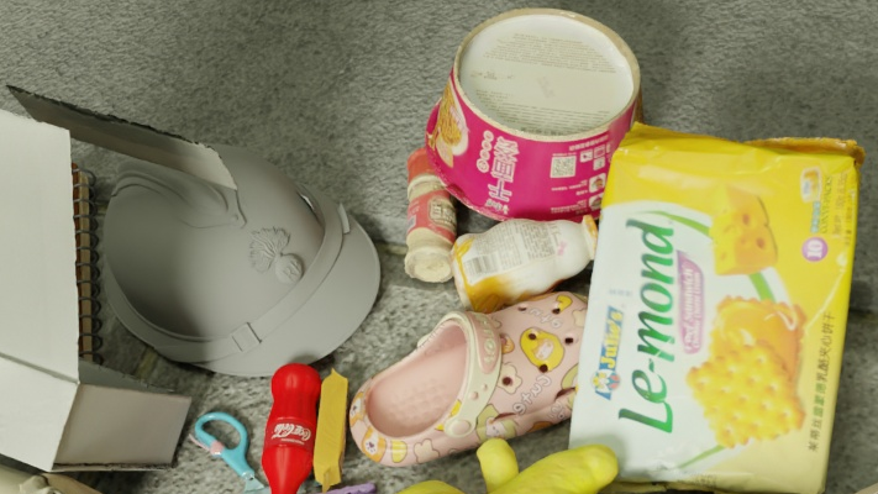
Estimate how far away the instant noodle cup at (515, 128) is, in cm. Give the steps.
Edges: (578, 14), (489, 218)
Real size across the line of sight ≈ 16.8 cm
Size in the image = √((578 − 489)² + (218 − 14)²) = 223 px
Focal length ≈ 1130 px
Distance from the camera = focal length × real size / size in the image = 1130 × 16.8 / 223 = 85.1 cm
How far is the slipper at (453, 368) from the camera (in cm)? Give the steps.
Edges: (347, 413), (580, 348)
Real size across the line of sight ≈ 16.3 cm
Size in the image = √((580 − 347)² + (413 − 348)²) = 242 px
Distance from the camera = focal length × real size / size in the image = 1130 × 16.3 / 242 = 76.1 cm
